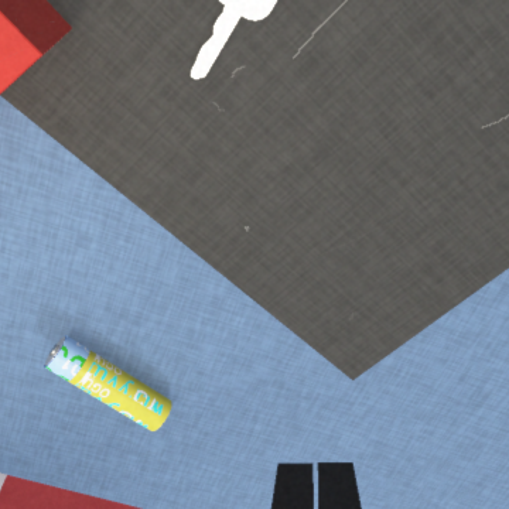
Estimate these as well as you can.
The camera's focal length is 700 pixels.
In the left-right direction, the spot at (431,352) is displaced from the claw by 64 millimetres right.
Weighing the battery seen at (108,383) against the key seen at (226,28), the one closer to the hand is the key.
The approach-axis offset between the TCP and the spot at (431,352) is 205 millimetres.
